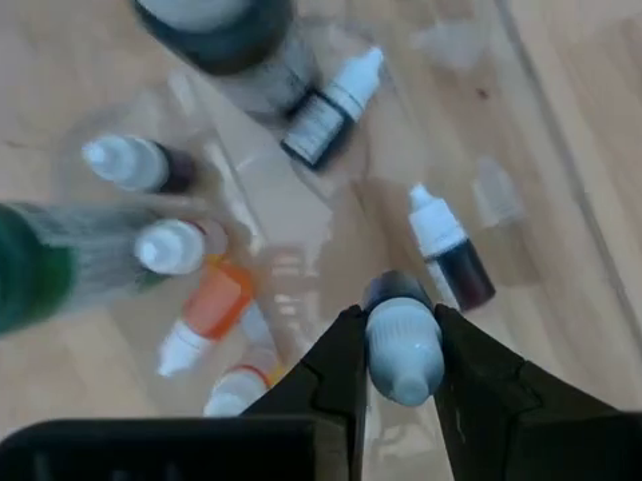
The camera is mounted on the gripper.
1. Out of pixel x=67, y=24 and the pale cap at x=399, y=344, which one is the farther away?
pixel x=67, y=24
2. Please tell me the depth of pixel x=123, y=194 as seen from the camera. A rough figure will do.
18 cm
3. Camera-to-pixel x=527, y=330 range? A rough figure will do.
17 cm
